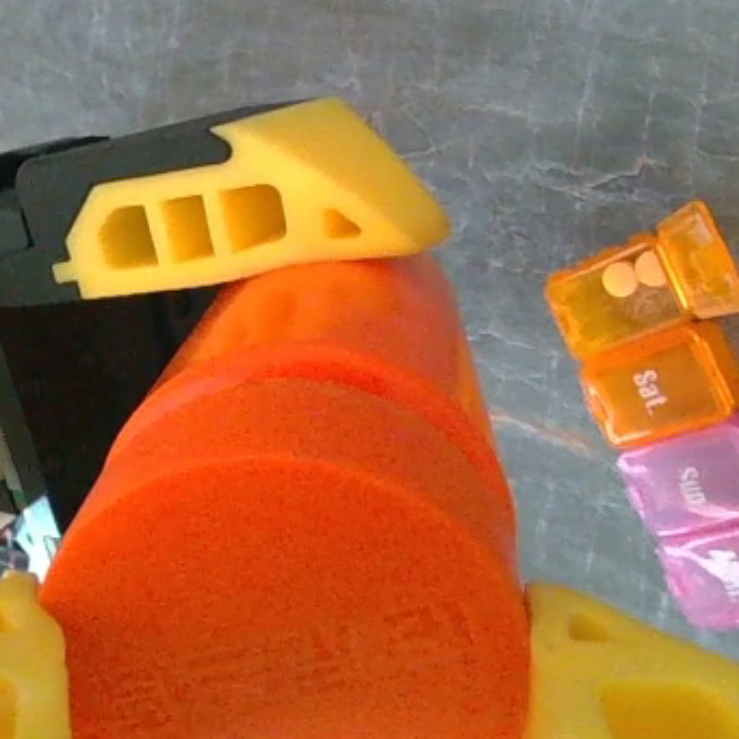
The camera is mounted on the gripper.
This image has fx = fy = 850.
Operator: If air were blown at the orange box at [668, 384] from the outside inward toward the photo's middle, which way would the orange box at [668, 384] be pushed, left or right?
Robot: left
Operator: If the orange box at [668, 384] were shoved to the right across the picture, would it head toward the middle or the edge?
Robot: the edge
